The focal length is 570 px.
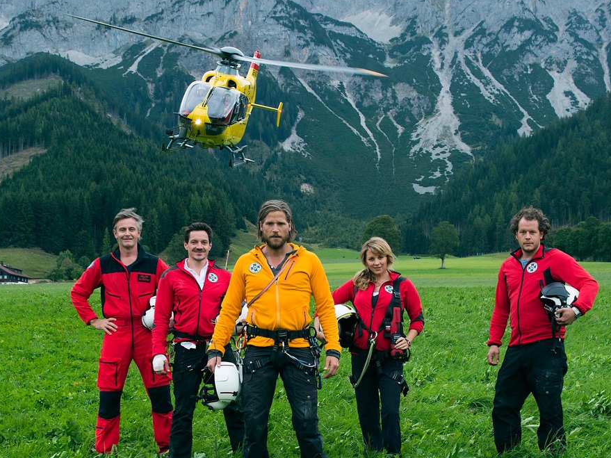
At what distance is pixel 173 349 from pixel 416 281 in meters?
37.3

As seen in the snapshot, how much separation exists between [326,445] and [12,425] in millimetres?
4166

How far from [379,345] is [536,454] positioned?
204 centimetres

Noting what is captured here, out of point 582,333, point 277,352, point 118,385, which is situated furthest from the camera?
point 582,333

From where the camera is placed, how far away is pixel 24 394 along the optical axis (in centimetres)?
937

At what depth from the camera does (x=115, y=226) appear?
741 centimetres

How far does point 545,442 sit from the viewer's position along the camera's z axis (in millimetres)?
6238

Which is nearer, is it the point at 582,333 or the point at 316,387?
the point at 316,387

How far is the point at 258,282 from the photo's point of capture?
19.8 feet

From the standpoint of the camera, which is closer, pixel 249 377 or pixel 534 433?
pixel 249 377

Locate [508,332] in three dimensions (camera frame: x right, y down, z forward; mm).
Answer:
(6079, 3105, 17003)

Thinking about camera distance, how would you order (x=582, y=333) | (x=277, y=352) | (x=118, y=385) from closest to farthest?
(x=277, y=352)
(x=118, y=385)
(x=582, y=333)

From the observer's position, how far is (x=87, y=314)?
7.29 meters

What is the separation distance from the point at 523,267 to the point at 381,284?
1638 mm

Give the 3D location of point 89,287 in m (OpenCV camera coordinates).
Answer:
(-2.74, 0.74, 7.25)

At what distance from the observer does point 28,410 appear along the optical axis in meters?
8.56

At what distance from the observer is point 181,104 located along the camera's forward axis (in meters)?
25.9

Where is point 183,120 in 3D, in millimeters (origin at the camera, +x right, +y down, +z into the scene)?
(-5248, -4674, 24762)

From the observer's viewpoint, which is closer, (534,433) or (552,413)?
(552,413)

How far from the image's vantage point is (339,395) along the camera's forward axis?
10425 mm

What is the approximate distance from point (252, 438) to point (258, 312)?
4.18 feet

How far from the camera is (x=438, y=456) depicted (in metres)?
6.42

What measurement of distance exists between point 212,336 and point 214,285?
66cm
